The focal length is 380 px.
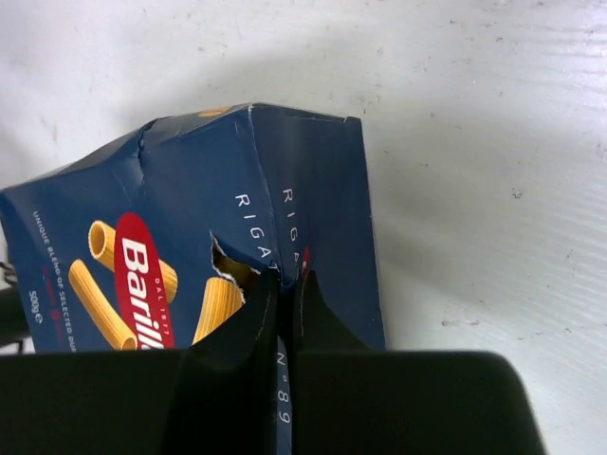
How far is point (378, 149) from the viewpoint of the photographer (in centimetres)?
16.2

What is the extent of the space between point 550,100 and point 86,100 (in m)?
0.309

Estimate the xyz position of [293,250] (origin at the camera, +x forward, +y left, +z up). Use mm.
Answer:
(129, 4, -7)

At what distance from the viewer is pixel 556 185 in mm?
128

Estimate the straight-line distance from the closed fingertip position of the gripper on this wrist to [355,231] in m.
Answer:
0.033

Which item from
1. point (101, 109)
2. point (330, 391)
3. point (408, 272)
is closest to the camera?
point (330, 391)

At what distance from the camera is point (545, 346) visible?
0.464 ft

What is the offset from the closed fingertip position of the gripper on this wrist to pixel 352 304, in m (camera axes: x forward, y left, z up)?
(0.007, -0.025, -0.012)

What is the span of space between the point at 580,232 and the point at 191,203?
0.453 ft

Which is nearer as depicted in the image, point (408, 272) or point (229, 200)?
point (229, 200)

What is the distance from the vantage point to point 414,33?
143 mm

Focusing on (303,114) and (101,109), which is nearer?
(303,114)

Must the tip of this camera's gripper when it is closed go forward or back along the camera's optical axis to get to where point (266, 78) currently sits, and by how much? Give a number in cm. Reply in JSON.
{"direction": "forward", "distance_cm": 3.9}

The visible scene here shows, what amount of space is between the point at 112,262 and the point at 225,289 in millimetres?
72

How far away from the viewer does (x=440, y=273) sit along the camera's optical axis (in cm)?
15.9

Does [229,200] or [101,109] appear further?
[101,109]

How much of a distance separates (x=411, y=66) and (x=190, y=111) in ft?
0.447

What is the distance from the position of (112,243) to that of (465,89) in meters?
0.164

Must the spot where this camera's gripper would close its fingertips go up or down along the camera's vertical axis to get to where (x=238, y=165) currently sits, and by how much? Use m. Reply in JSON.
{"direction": "up", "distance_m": 0.040}

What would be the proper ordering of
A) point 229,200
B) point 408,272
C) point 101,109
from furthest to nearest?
point 101,109, point 408,272, point 229,200

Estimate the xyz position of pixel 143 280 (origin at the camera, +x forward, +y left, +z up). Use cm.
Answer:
(16.8, 7.3, -2.2)

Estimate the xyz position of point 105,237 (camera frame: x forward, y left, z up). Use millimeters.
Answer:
(175, 94, -3)

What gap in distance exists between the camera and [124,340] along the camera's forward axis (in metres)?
0.186

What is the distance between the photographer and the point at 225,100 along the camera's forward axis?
20.7cm

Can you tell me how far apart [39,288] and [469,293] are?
0.753 ft

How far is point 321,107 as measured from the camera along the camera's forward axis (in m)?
0.173

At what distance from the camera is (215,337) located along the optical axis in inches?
3.25
